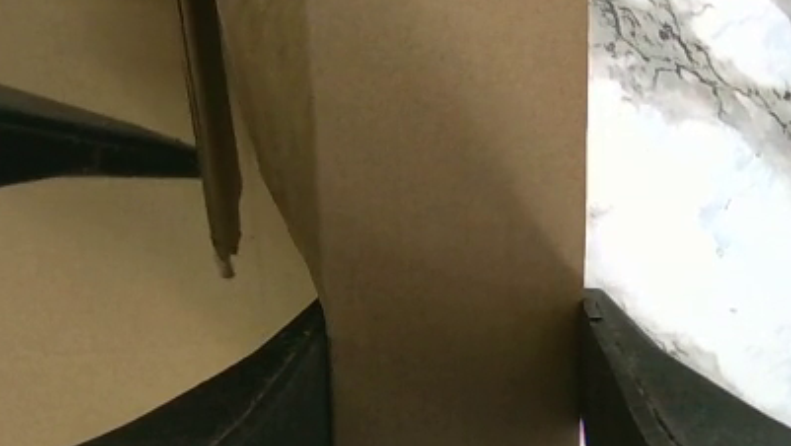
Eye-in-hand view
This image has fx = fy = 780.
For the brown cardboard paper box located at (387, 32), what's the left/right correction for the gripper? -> Left 0.4 in.
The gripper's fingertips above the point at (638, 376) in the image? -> Yes.
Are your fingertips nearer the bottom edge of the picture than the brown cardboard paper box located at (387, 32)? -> Yes.
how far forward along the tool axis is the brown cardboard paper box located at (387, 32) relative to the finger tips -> 0.5 in.
